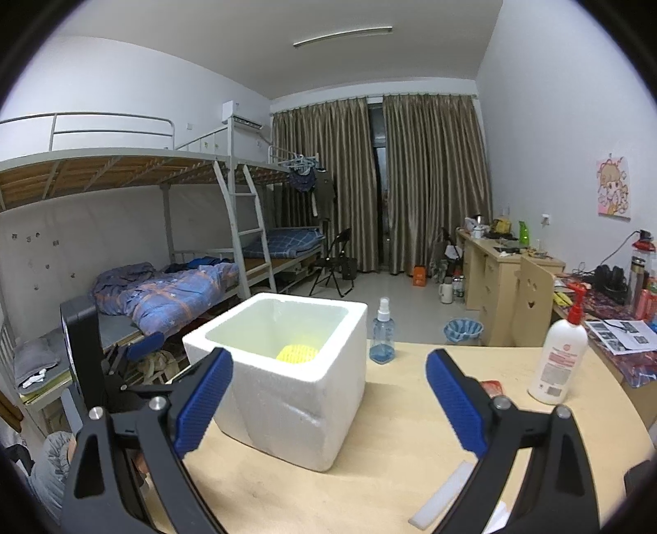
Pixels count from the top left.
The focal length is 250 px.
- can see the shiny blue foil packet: No
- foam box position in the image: (287, 394)
